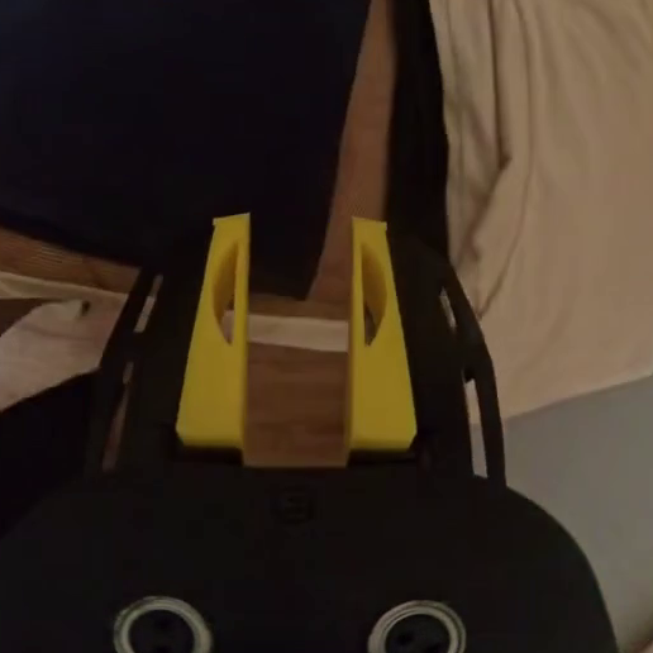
distance from camera to the point at (82,223) (cm) = 19
the point at (368,527) range from camera (cm) = 5
the point at (404,403) vs the point at (262,79) nearer camera = point at (404,403)
more distant: the point at (300,134) or the point at (196,406) = point at (300,134)
the point at (190,177) camera range (cm) = 19
d(the point at (196,406), the point at (82,223)) (cm) = 20
